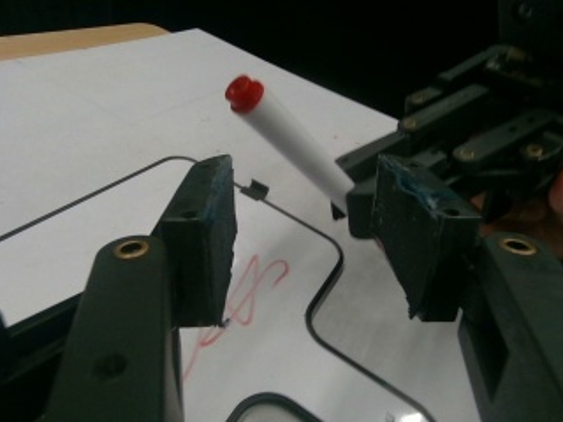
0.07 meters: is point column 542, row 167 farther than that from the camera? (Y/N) Y.
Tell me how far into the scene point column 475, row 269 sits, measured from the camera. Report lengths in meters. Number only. 0.072
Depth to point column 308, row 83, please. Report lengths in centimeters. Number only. 53.5
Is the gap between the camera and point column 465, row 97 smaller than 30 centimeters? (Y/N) Y.
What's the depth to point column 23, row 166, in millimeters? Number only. 263
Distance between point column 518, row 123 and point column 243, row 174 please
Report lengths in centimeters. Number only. 21.5
